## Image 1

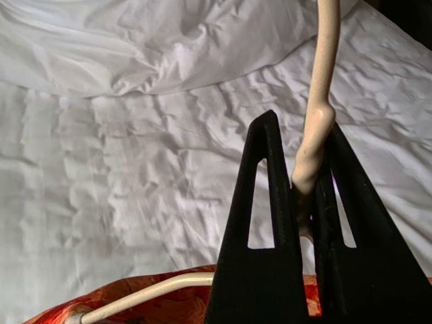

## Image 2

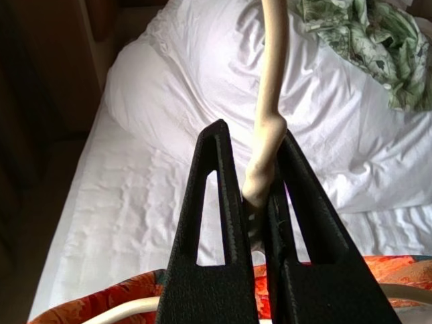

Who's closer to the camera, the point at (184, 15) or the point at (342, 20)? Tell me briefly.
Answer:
I'd say the point at (342, 20).
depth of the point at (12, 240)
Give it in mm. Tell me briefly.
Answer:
That's 1719 mm.
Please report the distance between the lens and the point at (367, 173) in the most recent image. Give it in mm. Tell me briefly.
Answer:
Somewhere near 947 mm.
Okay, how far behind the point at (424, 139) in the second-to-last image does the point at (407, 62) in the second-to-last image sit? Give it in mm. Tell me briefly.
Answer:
Around 145 mm deeper.
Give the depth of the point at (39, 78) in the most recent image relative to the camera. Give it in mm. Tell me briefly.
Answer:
1881 mm from the camera.
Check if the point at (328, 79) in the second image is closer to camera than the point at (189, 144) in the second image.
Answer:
yes
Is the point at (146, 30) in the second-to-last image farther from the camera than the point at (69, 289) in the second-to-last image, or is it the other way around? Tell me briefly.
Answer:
The more distant is the point at (146, 30) in the second-to-last image.
